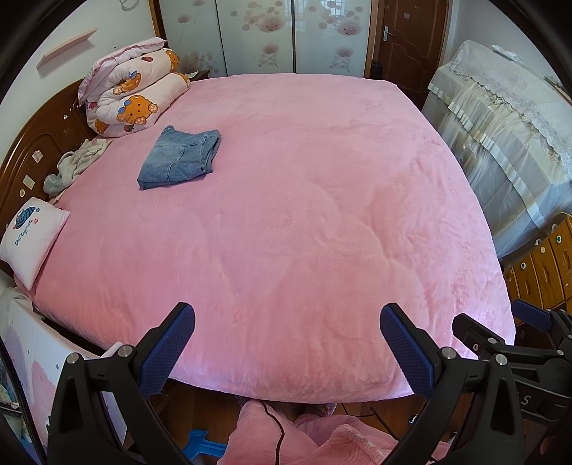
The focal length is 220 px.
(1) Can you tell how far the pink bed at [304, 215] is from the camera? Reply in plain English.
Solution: The distance between the lens and the pink bed at [304, 215] is 48.6 centimeters.
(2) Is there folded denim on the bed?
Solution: Yes, there is a folded piece of denim on the bed.
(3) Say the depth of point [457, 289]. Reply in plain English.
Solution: The picture puts point [457, 289] at a depth of 36.8 centimeters.
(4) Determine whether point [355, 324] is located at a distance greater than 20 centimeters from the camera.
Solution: yes
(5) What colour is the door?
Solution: The door is brown.
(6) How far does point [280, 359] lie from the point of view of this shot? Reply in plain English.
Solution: The estimated depth of point [280, 359] from the camera is 32.7 centimeters.
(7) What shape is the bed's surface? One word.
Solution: Rectangular
